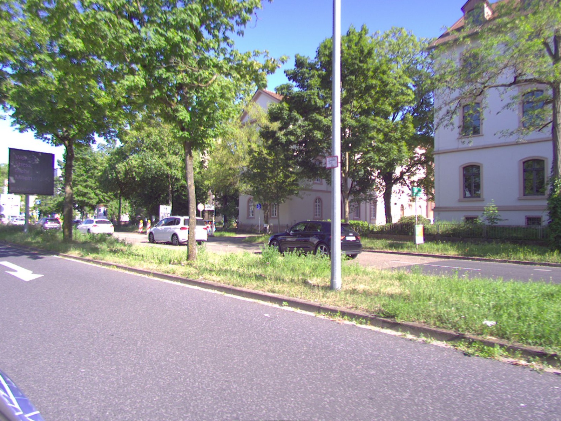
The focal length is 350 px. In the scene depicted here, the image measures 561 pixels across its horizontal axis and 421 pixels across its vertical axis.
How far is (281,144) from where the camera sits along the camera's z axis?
21003 mm

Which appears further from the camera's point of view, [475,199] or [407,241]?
[475,199]

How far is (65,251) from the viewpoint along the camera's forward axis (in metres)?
13.3

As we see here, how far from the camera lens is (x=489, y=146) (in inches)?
899

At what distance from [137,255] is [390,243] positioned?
13.7 m

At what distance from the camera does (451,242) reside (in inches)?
664

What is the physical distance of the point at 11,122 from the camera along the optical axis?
14.2m

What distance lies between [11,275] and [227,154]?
24.6 metres

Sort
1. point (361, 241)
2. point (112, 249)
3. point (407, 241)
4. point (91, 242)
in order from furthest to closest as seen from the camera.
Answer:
point (407, 241)
point (91, 242)
point (112, 249)
point (361, 241)

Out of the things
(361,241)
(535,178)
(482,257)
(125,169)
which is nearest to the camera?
(361,241)

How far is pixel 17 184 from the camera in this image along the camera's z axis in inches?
845

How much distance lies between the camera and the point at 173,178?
41.7m

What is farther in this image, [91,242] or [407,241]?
[407,241]

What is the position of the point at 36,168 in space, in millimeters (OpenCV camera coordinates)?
(-15514, -2618, 22234)

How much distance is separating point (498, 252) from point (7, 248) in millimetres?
22182

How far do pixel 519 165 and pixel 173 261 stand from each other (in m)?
21.9

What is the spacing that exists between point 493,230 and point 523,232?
175 cm

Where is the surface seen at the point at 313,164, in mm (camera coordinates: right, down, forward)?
(2100, -2788, 21935)

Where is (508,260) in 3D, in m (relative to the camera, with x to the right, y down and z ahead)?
(8.75, 1.85, 13.40)

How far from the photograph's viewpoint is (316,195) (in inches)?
1505

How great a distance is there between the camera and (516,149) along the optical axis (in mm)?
21833

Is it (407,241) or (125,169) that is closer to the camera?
(407,241)

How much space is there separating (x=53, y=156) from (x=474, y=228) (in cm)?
2660
